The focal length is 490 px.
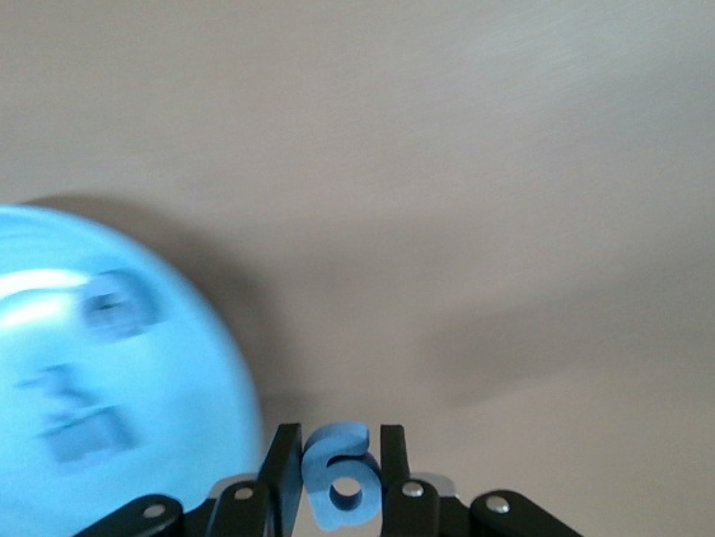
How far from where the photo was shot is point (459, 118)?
0.202 meters

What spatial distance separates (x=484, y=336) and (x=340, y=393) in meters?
0.072

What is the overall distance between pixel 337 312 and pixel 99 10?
160 millimetres

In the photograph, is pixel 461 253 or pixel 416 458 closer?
pixel 461 253

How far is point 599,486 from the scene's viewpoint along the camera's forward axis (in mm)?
231

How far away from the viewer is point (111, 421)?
0.768 feet

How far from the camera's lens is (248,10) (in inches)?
7.86

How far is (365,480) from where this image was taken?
0.144 meters

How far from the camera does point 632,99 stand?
19.5 centimetres

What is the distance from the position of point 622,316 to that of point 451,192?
0.309 ft

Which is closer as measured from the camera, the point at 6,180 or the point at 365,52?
the point at 365,52

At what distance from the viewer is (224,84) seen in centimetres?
20.6

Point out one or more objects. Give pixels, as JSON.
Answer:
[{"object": "blue foam digit", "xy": [340, 477]}]

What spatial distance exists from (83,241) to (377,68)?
0.141 m

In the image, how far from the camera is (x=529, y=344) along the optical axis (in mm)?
219

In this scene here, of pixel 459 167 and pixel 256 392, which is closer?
pixel 459 167

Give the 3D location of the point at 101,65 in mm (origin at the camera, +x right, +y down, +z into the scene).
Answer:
(-108, -85, 209)

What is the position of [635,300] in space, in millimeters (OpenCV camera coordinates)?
(122, 14, 211)
